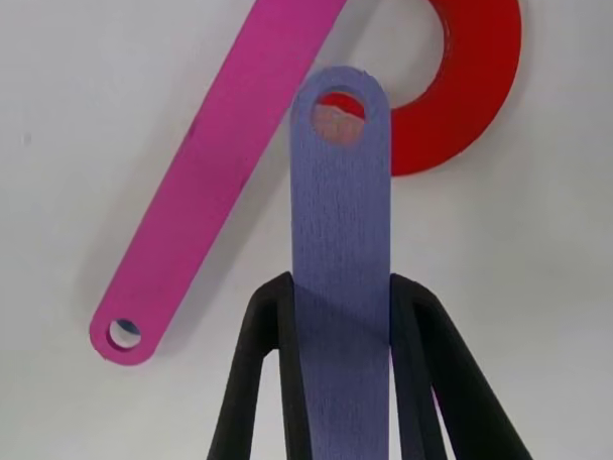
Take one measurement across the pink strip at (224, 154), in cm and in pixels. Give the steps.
Physical span ≈ 2.0 cm
Edge pixels: (186, 134), (253, 170)
Span in pixels = √((253 − 186)² + (170 − 134)²) = 76 px
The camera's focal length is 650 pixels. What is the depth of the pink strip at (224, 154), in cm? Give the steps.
Distance = focal length × physical span / span in pixels = 650 × 2.0 / 76 = 17.1 cm
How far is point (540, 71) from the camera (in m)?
0.177
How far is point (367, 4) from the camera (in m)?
0.171
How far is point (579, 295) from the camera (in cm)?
19.3
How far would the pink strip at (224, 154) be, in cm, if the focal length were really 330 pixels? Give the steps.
Distance = focal length × physical span / span in pixels = 330 × 2.0 / 76 = 8.7 cm
